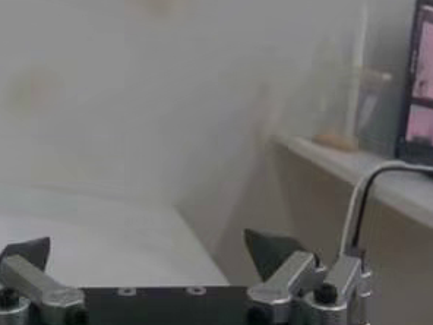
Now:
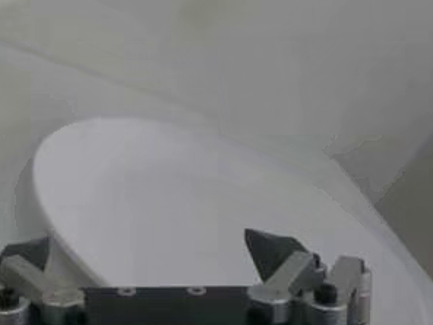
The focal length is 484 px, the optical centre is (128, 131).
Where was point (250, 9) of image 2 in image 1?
[69, 87]
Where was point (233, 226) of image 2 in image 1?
hidden
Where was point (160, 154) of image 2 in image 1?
out of view
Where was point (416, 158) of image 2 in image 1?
[242, 194]
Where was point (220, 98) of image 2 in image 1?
[57, 173]
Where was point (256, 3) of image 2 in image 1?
[73, 81]
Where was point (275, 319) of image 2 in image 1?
on the gripper
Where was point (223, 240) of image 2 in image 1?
out of view
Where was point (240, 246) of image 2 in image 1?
out of view
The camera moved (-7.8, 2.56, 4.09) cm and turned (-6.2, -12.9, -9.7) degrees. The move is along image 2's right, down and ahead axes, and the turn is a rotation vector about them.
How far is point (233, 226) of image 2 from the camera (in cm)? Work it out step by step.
Same point in image 1: hidden, so can't triangulate
Estimated depth: about 42.1 cm
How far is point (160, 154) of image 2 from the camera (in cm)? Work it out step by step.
Same point in image 1: out of view, so can't triangulate
Estimated depth: about 48.3 cm
